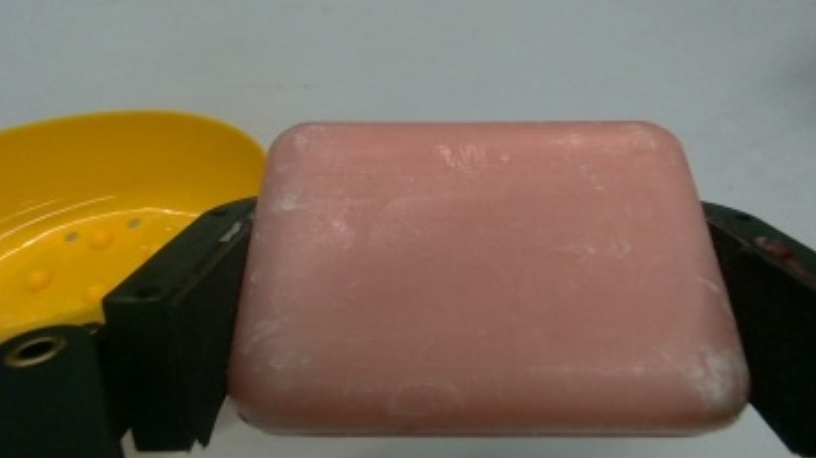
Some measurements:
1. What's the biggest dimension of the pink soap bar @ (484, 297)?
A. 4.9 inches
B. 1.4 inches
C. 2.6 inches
C
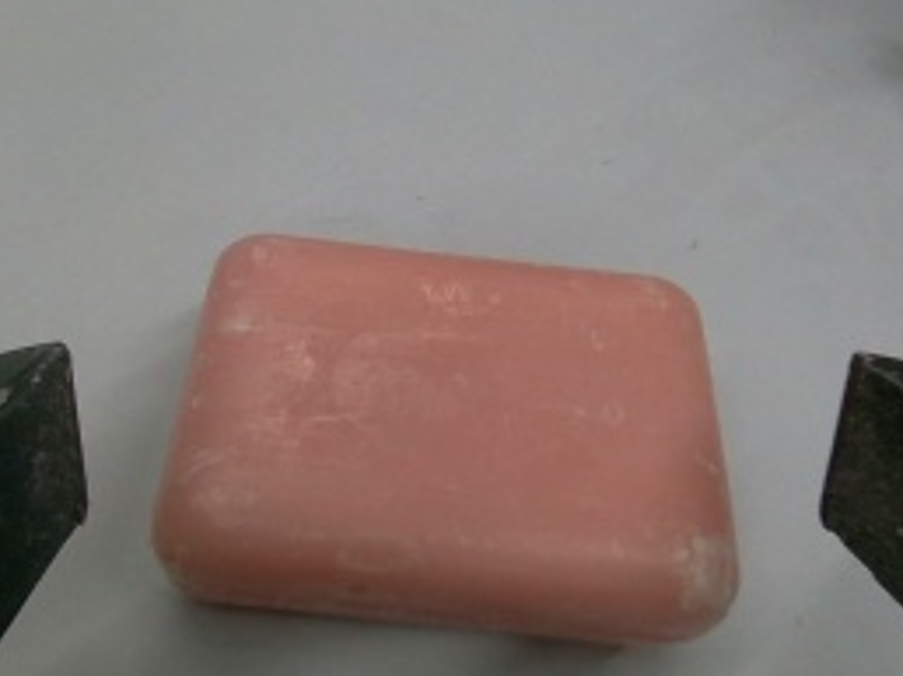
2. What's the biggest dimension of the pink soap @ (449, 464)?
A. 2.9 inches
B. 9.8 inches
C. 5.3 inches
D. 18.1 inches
A
